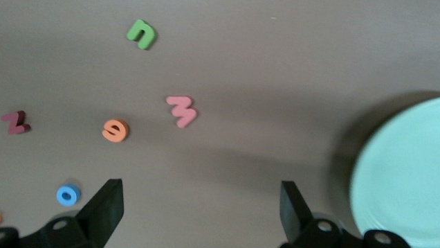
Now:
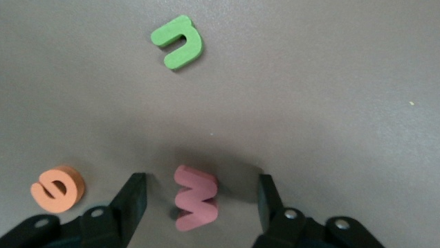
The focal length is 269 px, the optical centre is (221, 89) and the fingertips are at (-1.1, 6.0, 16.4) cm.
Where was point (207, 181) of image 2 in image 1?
[184, 98]
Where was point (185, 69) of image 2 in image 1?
[150, 46]
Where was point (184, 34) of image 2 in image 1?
[143, 29]
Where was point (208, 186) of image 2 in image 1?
[186, 100]
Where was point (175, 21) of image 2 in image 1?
[135, 24]
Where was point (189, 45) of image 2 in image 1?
[147, 34]
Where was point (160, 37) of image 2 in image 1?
[131, 34]
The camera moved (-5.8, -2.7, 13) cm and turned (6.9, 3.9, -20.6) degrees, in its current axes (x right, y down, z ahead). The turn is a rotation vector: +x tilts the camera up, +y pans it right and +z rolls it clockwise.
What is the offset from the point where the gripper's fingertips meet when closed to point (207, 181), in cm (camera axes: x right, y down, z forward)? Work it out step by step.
In image 1: (184, 98)
Lens distortion: small
Without the rotation = (184, 98) rotated by (-6.9, -3.9, 20.6) degrees = (158, 113)
Disparity in y = 113 − 181 = -68 px
Pixels from centre = 113 − 89 = 24 px
Depth = (focal length × move down − pixels from centre × move ahead) ÷ disparity = (269 × (-2.7) − 24 × 13) ÷ (-68) = (-726.3 − 312) ÷ (-68) = -1038.3 ÷ (-68) = 15.3 cm
Right of the camera = (x − centre x) × depth ÷ focal length = (207 − 221) × 15.3 ÷ 269 = -0.8 cm
Down from the camera = (y − centre y) × depth ÷ focal length = (181 − 89) × 15.3 ÷ 269 = 5.2 cm
From the fingertips = (right, down, depth) − fingertips = (-0.8, 5.2, 15.3) − (-1.1, 6.0, 16.4) = (0.3, -0.8, -1.1) cm
Between the fingers? yes
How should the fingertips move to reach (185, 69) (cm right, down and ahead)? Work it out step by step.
In image 1: (150, 46)
Lens distortion: small
Without the rotation = (150, 46) rotated by (-6.9, -3.9, 20.6) degrees = (146, 52)
Disparity in x = 146 − 185 = -39 px
Pixels from centre = 146 − 221 = -75 px
Depth = (focal length × move right − pixels from centre × move ahead) ÷ disparity = (269 × (-5.8) − (-75) × 13) ÷ (-39) = (-1560.2 − (-975)) ÷ (-39) = -585.2 ÷ (-39) = 15.0 cm
Right of the camera = (x − centre x) × depth ÷ focal length = (185 − 221) × 15.0 ÷ 269 = -2.0 cm
Down from the camera = (y − centre y) × depth ÷ focal length = (69 − 89) × 15.0 ÷ 269 = -1.1 cm
From the fingertips = (right, down, depth) − fingertips = (-2.0, -1.1, 15.0) − (-1.1, 6.0, 16.4) = (-0.9, -7.1, -1.4) cm
Between the fingers? no
